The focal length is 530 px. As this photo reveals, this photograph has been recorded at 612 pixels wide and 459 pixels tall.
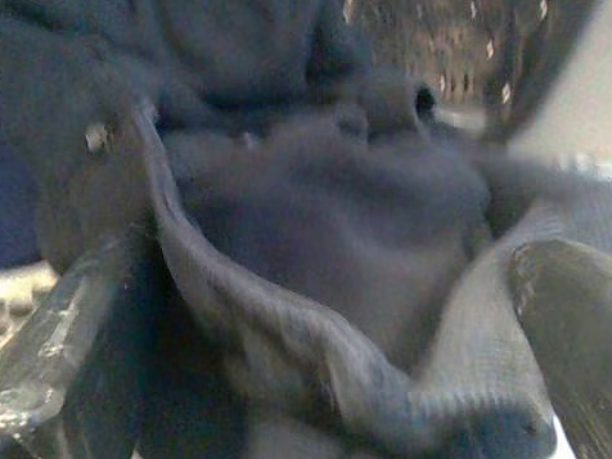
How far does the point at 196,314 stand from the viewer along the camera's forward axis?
89 millimetres

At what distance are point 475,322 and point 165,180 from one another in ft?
0.203

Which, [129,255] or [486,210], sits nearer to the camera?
[129,255]

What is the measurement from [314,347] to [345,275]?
0.107 ft

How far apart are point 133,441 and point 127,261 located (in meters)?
0.027

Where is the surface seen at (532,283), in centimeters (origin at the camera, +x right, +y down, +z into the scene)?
(3.9, 0.9, 9.2)

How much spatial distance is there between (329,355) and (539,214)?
0.204 feet

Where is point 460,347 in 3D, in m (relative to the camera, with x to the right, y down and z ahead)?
(0.027, 0.021, 0.094)

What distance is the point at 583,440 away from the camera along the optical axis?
82mm

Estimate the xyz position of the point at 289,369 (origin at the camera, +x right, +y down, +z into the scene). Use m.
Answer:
(-0.003, 0.022, 0.085)

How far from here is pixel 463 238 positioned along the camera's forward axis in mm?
123

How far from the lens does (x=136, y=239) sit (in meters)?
0.083

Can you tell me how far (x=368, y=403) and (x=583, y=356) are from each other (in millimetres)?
34

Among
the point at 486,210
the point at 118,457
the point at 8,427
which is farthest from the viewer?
the point at 486,210

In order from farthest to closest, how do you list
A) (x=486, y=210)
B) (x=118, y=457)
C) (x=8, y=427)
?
(x=486, y=210)
(x=118, y=457)
(x=8, y=427)

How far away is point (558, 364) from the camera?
88 millimetres

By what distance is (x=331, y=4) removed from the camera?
0.576ft

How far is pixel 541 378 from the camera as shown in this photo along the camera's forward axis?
0.301 feet

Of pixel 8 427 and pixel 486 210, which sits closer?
pixel 8 427

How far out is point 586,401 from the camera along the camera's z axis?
8.1cm

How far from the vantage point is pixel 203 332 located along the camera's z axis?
91 millimetres

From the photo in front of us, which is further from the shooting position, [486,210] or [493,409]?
[486,210]

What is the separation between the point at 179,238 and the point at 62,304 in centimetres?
2.2
